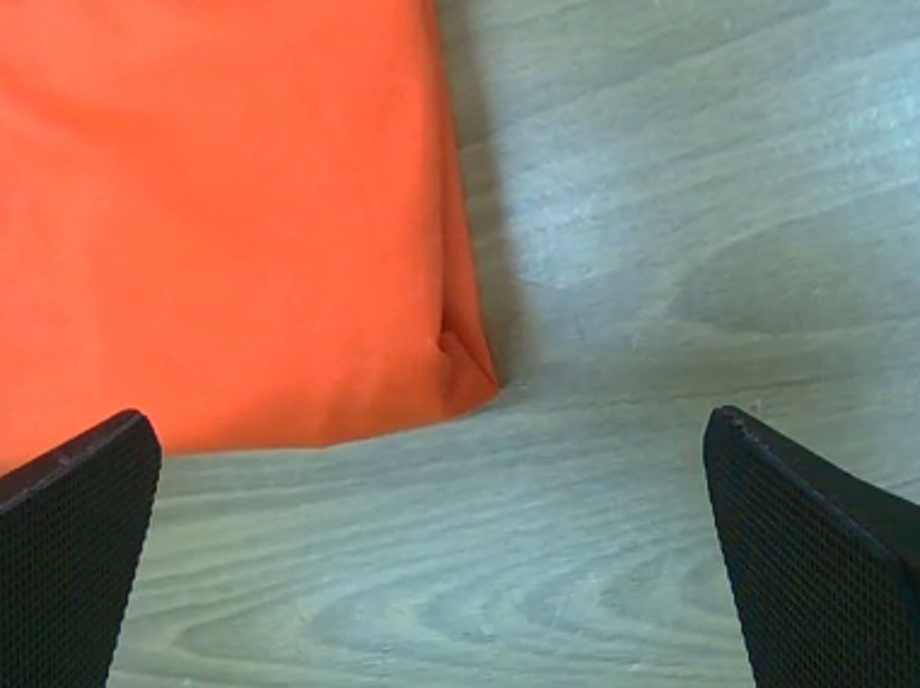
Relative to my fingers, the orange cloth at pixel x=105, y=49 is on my left.
